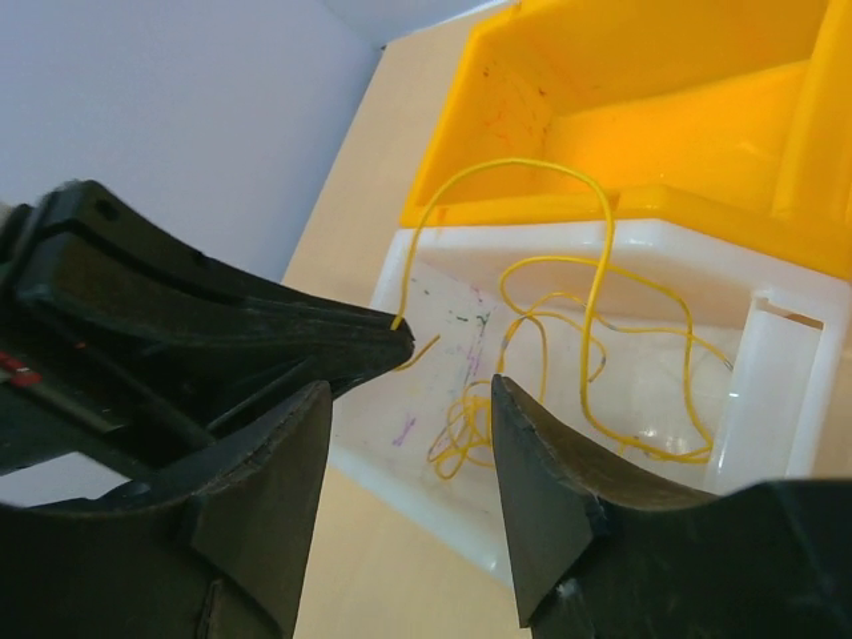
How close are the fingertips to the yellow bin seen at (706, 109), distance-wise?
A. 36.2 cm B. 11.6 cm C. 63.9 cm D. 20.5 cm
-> D
